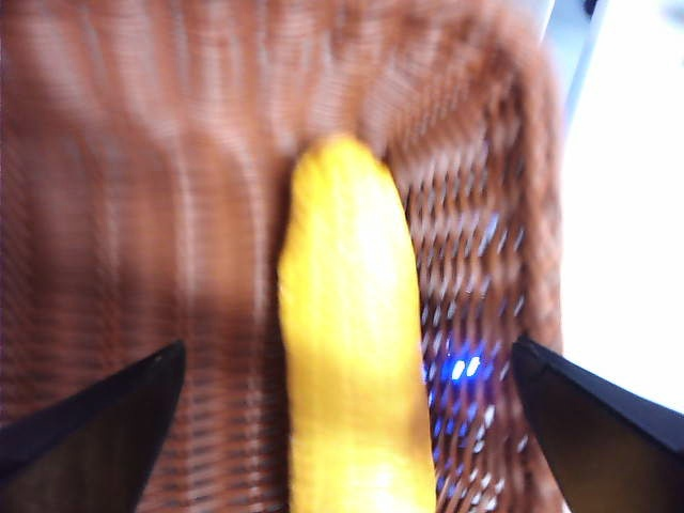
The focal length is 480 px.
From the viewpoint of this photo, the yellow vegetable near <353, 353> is 19.0 cm away.
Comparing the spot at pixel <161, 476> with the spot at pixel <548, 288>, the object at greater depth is the spot at pixel <161, 476>.
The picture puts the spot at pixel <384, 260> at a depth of 19.6 cm.
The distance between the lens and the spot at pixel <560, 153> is 17.3 cm.
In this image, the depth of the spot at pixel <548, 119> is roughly 17.2 cm.
